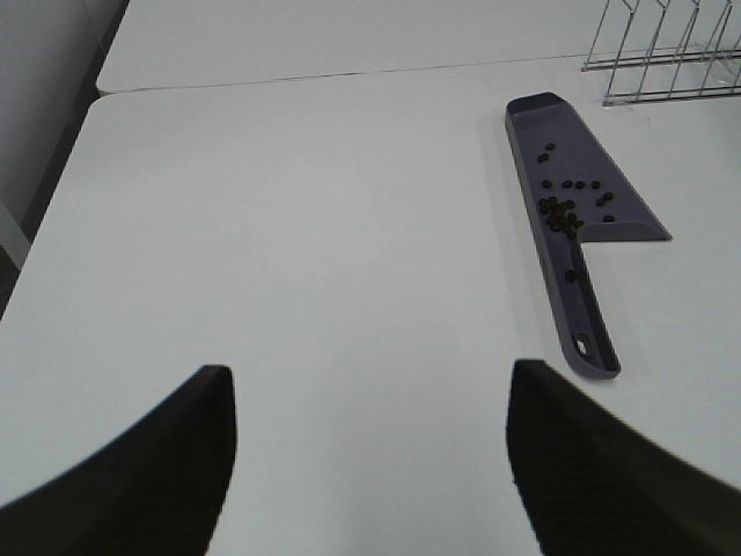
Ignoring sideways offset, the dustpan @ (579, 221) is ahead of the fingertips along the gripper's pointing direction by 36.5 centimetres.
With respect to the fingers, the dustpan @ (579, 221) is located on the right.
